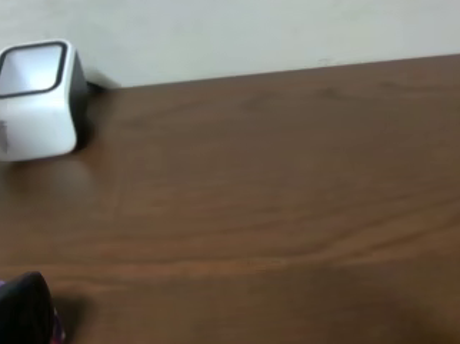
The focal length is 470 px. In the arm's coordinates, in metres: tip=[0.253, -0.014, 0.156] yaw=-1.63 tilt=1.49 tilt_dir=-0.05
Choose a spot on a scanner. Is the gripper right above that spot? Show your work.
Scanner: at (33, 102)
Going straight down, the gripper lands: below the image
Offset right in the image ≈ -0.244 m
Offset up in the image ≈ 0.335 m
Image right, in the arm's axes = (cos(yaw), sin(yaw)) = (cos(-1.63), sin(-1.63)) = (-0.059, -0.998)
Image up, in the arm's axes = (-sin(yaw), cos(yaw)) = (0.998, -0.059)
Move = offset right × image right + offset up × image up = -0.244 × (-0.059, -0.998) + 0.335 × (0.998, -0.059) = (0.349, 0.224) m
New position = tip + move = (0.253, -0.014) + (0.349, 0.224) = (0.602, 0.210) m
Length of the move = √(0.349² + 0.224²) = 0.415 m
Lined up (within 0.02 m)? 0.415 ≥ 0.02, so no
